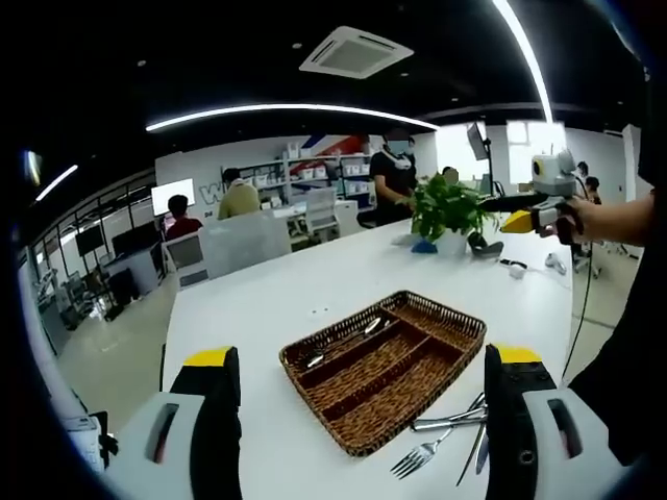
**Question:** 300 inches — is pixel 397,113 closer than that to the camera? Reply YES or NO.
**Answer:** YES

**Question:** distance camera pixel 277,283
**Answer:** 785 millimetres

